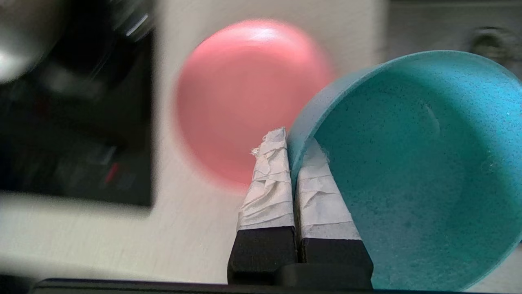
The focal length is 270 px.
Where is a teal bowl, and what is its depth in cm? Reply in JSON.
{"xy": [412, 172], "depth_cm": 18.5}
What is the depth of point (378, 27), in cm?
31.2
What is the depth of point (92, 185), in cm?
38.3
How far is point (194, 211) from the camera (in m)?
0.37
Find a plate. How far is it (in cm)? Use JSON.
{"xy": [245, 98], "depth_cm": 33.8}
